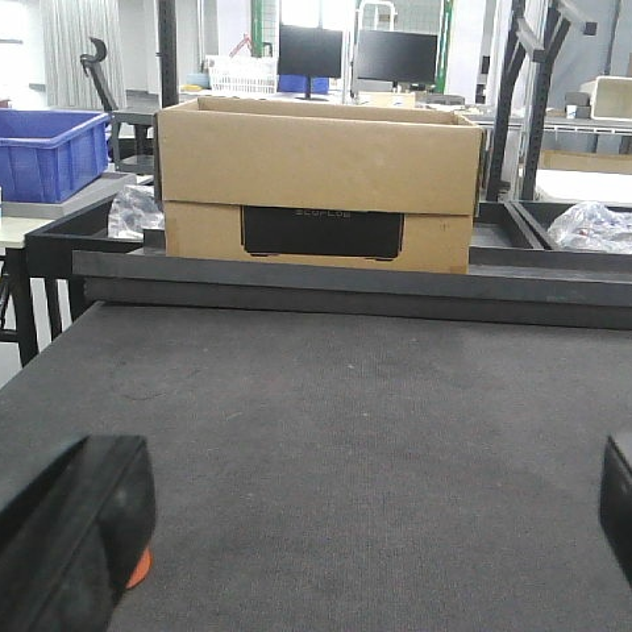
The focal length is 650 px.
The width of the cardboard box is 0.46 metres.
The camera's distance to the large blue crate comes out to 1.51 metres.
Between the crumpled plastic bag and the cardboard box, the more distant from the lens is the crumpled plastic bag.
